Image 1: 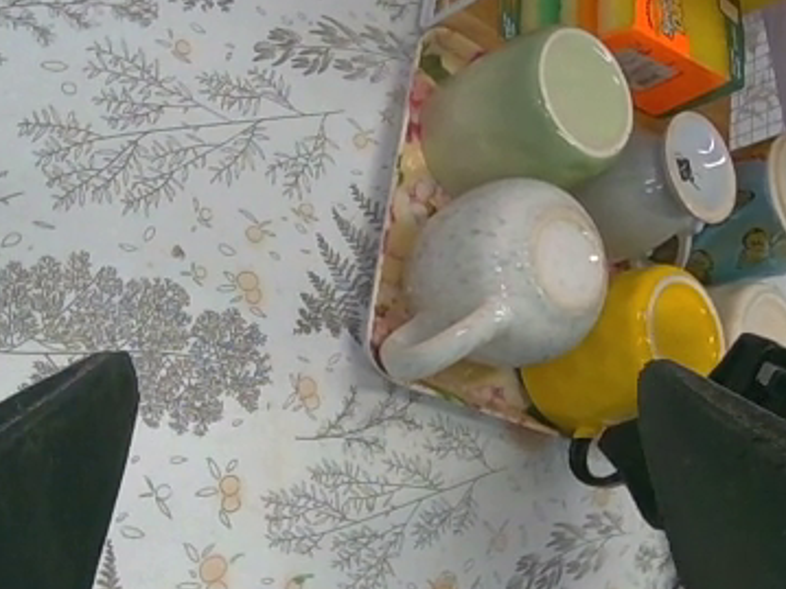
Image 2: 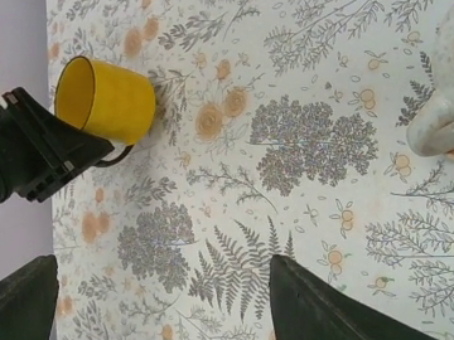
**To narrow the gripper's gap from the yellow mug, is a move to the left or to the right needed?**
left

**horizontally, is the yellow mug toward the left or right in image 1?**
right

